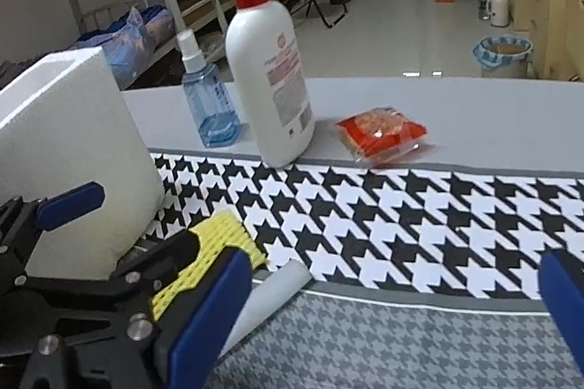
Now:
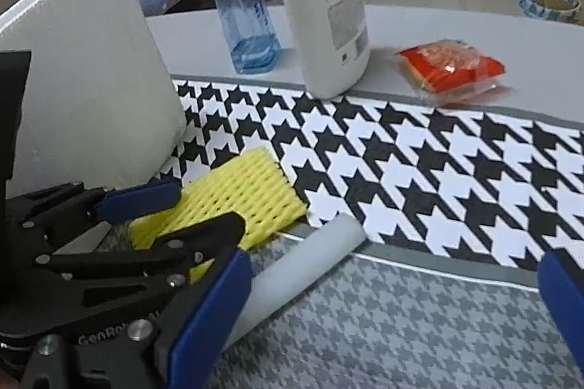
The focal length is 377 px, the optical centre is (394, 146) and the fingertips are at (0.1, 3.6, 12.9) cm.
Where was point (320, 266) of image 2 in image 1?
[276, 301]
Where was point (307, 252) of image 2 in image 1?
[266, 291]
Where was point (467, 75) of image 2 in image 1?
[393, 139]
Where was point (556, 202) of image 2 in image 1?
[468, 238]
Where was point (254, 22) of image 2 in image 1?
[216, 102]
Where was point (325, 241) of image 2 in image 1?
[279, 282]
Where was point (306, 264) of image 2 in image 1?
[265, 300]
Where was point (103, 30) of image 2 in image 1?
[92, 118]
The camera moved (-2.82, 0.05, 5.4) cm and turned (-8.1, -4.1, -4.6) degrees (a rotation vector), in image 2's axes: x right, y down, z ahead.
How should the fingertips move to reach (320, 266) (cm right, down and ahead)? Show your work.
Match in image 1: (276, 301)
Lens distortion: too large to triangulate
Estimated depth ≈ 18.1 cm
Right of the camera ≈ -3.8 cm
Down from the camera ≈ 6.1 cm
From the fingertips = (right, down, depth) - fingertips = (-3.8, 6.1, 18.1) - (0.1, 3.6, 12.9) = (-3.9, 2.5, 5.2) cm
Between the fingers? no
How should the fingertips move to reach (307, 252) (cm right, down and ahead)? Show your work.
Match in image 1: (266, 291)
Lens distortion: too large to triangulate
Estimated depth ≈ 18.4 cm
Right of the camera ≈ -4.4 cm
Down from the camera ≈ 5.5 cm
From the fingertips = (right, down, depth) - fingertips = (-4.4, 5.5, 18.4) - (0.1, 3.6, 12.9) = (-4.5, 1.9, 5.5) cm
Between the fingers? no
